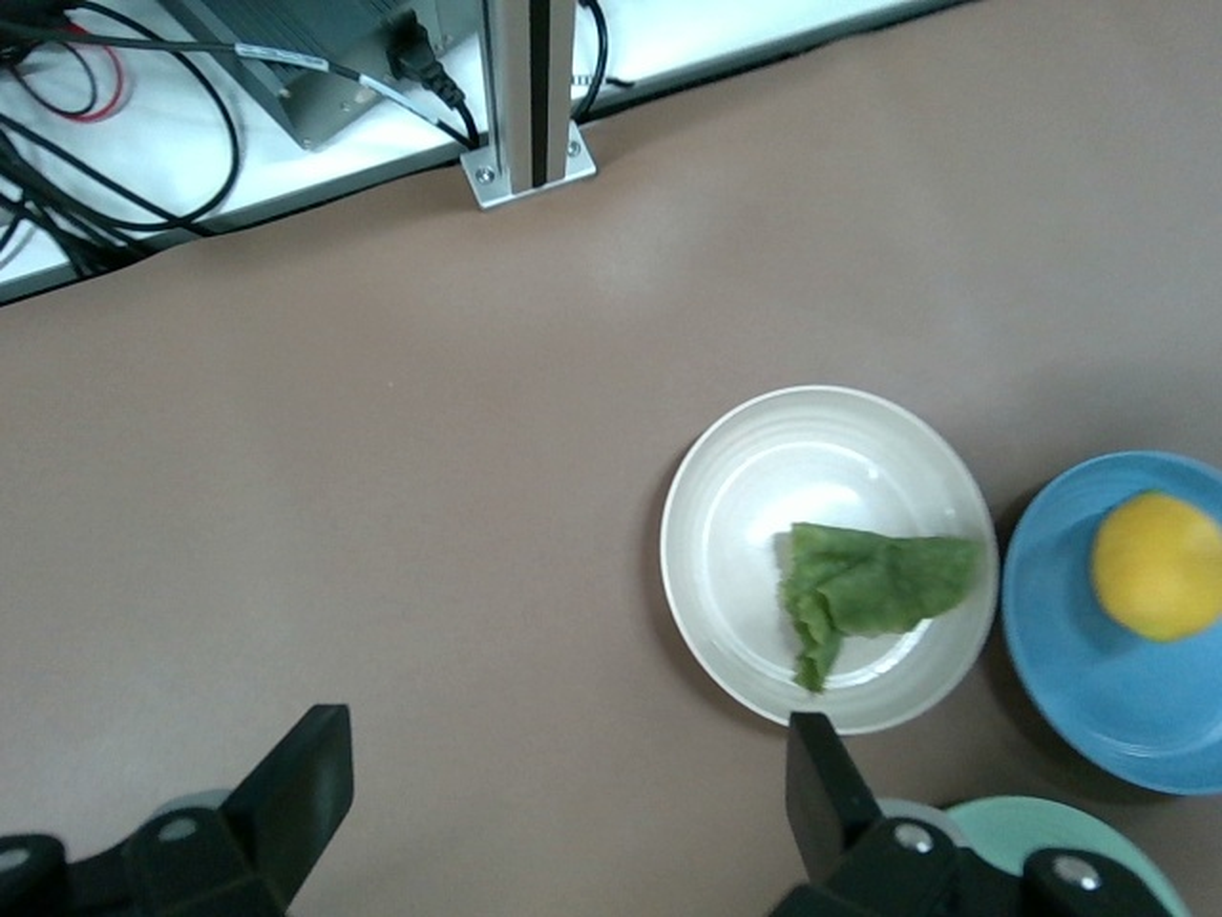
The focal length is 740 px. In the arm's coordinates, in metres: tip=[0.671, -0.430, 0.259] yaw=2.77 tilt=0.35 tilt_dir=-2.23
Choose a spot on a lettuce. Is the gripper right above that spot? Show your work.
Lettuce: at (869, 585)
Where the gripper would land: (554, 693)
Gap right in the picture ≈ 0.177 m
Gap up in the picture ≈ 0.057 m
Picture right, in the arm's axes = (cos(yaw), sin(yaw)) = (cos(2.77), sin(2.77)) = (-0.932, 0.363)
Picture up, in the arm's axes = (-sin(yaw), cos(yaw)) = (-0.363, -0.932)
Move = gap right × picture right + gap up × picture up = 0.177 × (-0.932, 0.363) + 0.057 × (-0.363, -0.932) = (-0.186, 0.011) m
Target = tip + move = (0.671, -0.430) + (-0.186, 0.011) = (0.485, -0.419) m
Distance to move = √((-0.186)² + 0.011²) = 0.186 m
Lined up (within 0.02 m)? 0.186 ≥ 0.02, so no
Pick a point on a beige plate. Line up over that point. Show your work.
Beige plate: at (737, 553)
Where the gripper would land: (554, 693)
Gap right in the picture ≈ 0.107 m
Gap up in the picture ≈ 0.078 m
Picture right, in the arm's axes = (cos(yaw), sin(yaw)) = (cos(2.77), sin(2.77)) = (-0.932, 0.363)
Picture up, in the arm's axes = (-sin(yaw), cos(yaw)) = (-0.363, -0.932)
Move = gap right × picture right + gap up × picture up = 0.107 × (-0.932, 0.363) + 0.078 × (-0.363, -0.932) = (-0.128, -0.034) m
Target = tip + move = (0.671, -0.430) + (-0.128, -0.034) = (0.543, -0.464) m
Distance to move = √((-0.128)² + (-0.034)²) = 0.132 m
Lined up before moving (within 0.02 m)? 0.132 ≥ 0.02, so no
